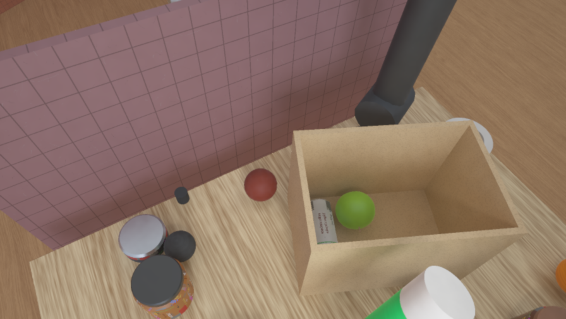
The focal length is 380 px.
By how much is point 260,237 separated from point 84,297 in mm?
324

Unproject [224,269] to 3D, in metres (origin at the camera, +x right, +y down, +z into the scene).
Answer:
(-0.107, 0.202, 0.697)

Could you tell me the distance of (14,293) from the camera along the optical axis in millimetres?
1293

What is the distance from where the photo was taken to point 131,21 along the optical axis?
55.9 centimetres

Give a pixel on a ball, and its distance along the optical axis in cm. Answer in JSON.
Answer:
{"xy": [260, 185], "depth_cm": 72.7}

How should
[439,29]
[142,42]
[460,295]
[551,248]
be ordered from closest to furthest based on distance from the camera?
1. [460,295]
2. [439,29]
3. [142,42]
4. [551,248]

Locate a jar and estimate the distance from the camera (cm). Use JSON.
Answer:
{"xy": [162, 287], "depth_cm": 58.2}

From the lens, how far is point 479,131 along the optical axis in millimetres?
838

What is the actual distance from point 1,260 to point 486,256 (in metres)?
1.541

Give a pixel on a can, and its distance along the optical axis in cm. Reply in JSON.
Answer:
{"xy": [143, 237], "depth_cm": 68.8}

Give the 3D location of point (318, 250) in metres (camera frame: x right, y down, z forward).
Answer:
(0.046, 0.119, 0.493)

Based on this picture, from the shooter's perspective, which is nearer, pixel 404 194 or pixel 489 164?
pixel 489 164

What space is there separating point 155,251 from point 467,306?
1.681 ft

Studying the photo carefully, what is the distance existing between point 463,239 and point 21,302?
141.0 centimetres

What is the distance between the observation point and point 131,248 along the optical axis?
26.63 inches

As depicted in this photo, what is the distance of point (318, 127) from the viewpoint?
3.505ft

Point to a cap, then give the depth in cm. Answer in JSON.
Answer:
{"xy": [182, 195], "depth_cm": 74.6}

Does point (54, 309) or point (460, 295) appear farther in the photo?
point (54, 309)

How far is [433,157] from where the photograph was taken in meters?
0.696

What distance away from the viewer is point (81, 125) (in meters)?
0.649

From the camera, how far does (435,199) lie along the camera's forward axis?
755mm
